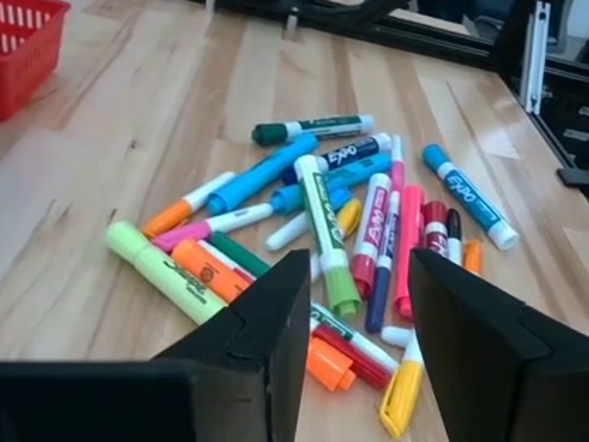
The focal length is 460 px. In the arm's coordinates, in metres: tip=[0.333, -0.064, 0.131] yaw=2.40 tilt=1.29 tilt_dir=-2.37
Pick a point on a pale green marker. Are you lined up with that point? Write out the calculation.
Pale green marker: at (317, 204)
Where the gripper would land if lowered straight down: below the image
Error right in the image ≈ 0.007 m
Error up in the image ≈ 0.161 m
Image right, in the arm's axes = (cos(yaw), sin(yaw)) = (cos(2.40), sin(2.40)) = (-0.737, 0.675)
Image up, in the arm's axes = (-sin(yaw), cos(yaw)) = (-0.675, -0.737)
Move = error right × image right + error up × image up = 0.007 × (-0.737, 0.675) + 0.161 × (-0.675, -0.737) = (-0.114, -0.114) m
Target = tip + move = (0.333, -0.064) + (-0.114, -0.114) = (0.219, -0.178) m
Distance to move = √((-0.114)² + (-0.114)²) = 0.161 m
Lined up (within 0.02 m)? 0.161 ≥ 0.02, so no
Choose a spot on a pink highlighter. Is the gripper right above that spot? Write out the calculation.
Pink highlighter: at (411, 199)
Where the gripper would land if lowered straight down: below the image
Error right in the image ≈ 0.083 m
Error up in the image ≈ 0.204 m
Image right, in the arm's axes = (cos(yaw), sin(yaw)) = (cos(2.40), sin(2.40)) = (-0.737, 0.675)
Image up, in the arm's axes = (-sin(yaw), cos(yaw)) = (-0.675, -0.737)
Move = error right × image right + error up × image up = 0.083 × (-0.737, 0.675) + 0.204 × (-0.675, -0.737) = (-0.199, -0.094) m
Target = tip + move = (0.333, -0.064) + (-0.199, -0.094) = (0.134, -0.158) m
Distance to move = √((-0.199)² + (-0.094)²) = 0.220 m
Lined up (within 0.02 m)? 0.220 ≥ 0.02, so no
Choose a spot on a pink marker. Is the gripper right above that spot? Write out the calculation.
Pink marker: at (370, 230)
Where the gripper would land if lowered straight down: below the image
Error right in the image ≈ 0.047 m
Error up in the image ≈ 0.159 m
Image right, in the arm's axes = (cos(yaw), sin(yaw)) = (cos(2.40), sin(2.40)) = (-0.737, 0.675)
Image up, in the arm's axes = (-sin(yaw), cos(yaw)) = (-0.675, -0.737)
Move = error right × image right + error up × image up = 0.047 × (-0.737, 0.675) + 0.159 × (-0.675, -0.737) = (-0.142, -0.085) m
Target = tip + move = (0.333, -0.064) + (-0.142, -0.085) = (0.191, -0.149) m
Distance to move = √((-0.142)² + (-0.085)²) = 0.165 m
Lined up (within 0.02 m)? 0.165 ≥ 0.02, so no
